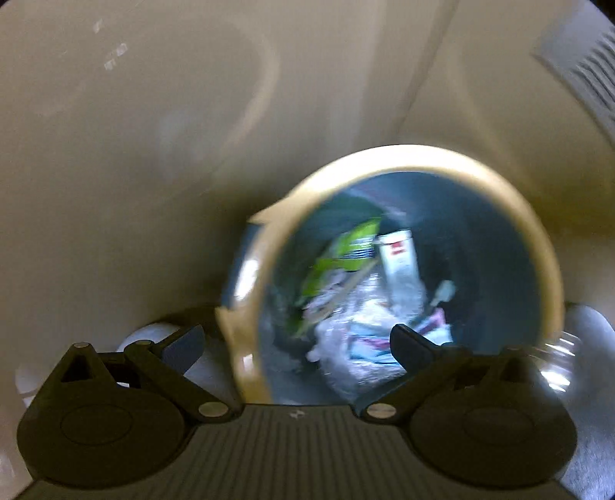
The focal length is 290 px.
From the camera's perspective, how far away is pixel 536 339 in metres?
0.20

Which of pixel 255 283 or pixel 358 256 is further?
pixel 358 256

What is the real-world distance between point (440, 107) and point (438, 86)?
0.02 metres

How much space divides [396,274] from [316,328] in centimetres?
12.6

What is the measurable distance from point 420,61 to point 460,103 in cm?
4.9

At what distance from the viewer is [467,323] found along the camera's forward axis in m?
0.32

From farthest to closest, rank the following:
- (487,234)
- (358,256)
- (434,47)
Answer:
1. (358,256)
2. (487,234)
3. (434,47)

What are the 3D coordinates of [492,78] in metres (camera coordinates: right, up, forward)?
(0.141, 0.132, 0.144)

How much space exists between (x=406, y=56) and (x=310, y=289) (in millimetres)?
273

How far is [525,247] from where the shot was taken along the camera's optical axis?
217mm

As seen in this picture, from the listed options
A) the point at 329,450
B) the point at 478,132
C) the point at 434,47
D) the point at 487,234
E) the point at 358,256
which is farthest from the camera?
the point at 358,256

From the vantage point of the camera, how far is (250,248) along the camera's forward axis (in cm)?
20.6

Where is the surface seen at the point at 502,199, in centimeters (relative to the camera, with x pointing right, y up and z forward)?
(18.4, 5.3, 21.0)

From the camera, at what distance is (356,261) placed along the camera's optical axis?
0.34 meters

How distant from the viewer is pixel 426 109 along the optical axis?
0.741 feet

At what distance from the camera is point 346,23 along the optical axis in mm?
138

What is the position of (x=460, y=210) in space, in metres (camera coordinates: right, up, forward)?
(0.169, 0.051, 0.268)

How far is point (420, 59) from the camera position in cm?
17.9

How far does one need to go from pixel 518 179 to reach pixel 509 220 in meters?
0.04

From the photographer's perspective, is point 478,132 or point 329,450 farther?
point 478,132

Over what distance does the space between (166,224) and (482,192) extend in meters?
0.26

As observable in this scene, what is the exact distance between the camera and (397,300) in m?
0.36

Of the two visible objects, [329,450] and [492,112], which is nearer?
[329,450]
